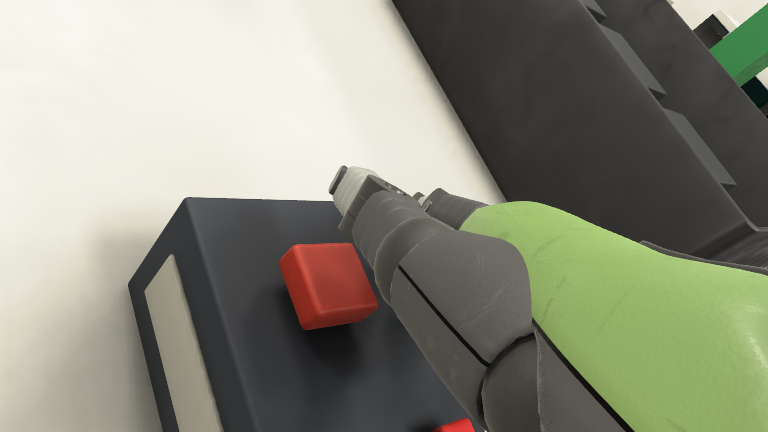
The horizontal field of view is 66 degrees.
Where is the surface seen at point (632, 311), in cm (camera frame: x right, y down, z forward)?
(3.1, 1.2, 7.2)

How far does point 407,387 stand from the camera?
0.672 feet

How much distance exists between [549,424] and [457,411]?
0.144 m

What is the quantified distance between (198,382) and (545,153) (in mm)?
318

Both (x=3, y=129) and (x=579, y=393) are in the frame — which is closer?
(x=579, y=393)

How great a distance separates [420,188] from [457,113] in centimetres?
12.0

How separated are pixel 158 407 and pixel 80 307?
0.153 feet

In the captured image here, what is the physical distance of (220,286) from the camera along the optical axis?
183 millimetres

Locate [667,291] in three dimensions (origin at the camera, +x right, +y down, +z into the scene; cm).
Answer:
(3.4, 0.9, 7.1)

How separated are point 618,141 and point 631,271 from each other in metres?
0.338

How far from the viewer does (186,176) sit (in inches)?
11.01

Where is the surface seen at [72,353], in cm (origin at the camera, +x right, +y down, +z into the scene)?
(-10.8, 4.8, 20.4)

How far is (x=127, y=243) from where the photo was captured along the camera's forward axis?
0.241 meters

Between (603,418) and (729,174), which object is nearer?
(603,418)

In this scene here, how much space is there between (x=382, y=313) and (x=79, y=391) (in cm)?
10.7

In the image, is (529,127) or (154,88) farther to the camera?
(529,127)

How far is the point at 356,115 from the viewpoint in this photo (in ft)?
1.312

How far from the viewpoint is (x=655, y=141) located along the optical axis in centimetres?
37.3

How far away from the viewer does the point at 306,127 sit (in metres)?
0.358

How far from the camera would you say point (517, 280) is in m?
0.097

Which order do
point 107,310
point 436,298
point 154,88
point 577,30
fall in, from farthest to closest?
point 577,30 > point 154,88 > point 107,310 > point 436,298

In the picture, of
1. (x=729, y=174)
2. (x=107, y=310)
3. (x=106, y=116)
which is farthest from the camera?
(x=729, y=174)

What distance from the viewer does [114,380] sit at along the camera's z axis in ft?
0.679
